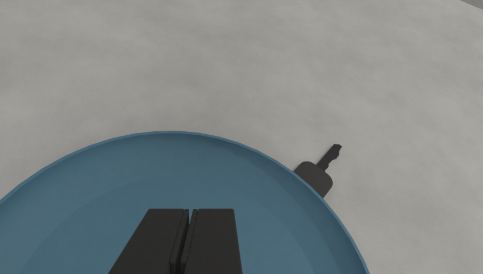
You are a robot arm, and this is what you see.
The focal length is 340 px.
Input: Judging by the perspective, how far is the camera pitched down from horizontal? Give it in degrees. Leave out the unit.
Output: 49
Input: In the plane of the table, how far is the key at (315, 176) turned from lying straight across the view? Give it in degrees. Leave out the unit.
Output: 51
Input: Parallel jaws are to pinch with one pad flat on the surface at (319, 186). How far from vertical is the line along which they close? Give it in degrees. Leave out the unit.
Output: 0
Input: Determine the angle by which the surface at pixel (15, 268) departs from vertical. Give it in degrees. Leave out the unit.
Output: 69
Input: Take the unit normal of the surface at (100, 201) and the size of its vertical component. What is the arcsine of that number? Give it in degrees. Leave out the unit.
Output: 90
